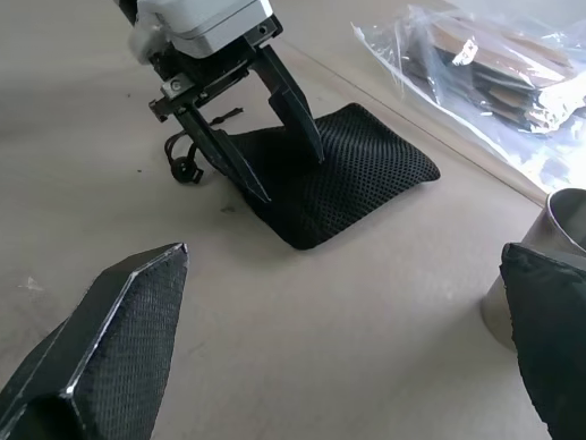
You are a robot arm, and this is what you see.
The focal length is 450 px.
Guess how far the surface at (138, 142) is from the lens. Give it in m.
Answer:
0.286 meters
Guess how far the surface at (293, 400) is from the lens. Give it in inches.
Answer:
7.6 inches
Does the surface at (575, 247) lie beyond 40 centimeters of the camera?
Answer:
No
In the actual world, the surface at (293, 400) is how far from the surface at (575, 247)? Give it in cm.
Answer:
14.0 centimeters
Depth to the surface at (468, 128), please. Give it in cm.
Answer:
38.0 centimeters
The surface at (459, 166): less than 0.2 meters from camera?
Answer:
No
